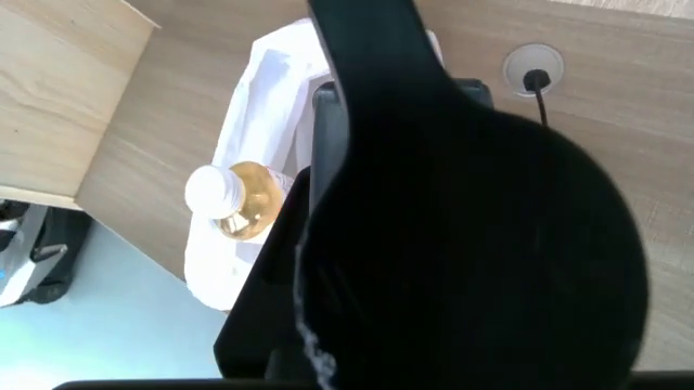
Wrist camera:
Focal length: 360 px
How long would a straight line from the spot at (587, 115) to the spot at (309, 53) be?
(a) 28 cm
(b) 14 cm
a
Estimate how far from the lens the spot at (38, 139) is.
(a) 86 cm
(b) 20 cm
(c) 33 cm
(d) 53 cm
d
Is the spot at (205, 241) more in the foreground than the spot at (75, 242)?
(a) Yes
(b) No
a
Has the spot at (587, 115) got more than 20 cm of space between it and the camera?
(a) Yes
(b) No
a
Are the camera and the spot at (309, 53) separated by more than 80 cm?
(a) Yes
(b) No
b
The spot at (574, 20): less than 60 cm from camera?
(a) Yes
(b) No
a
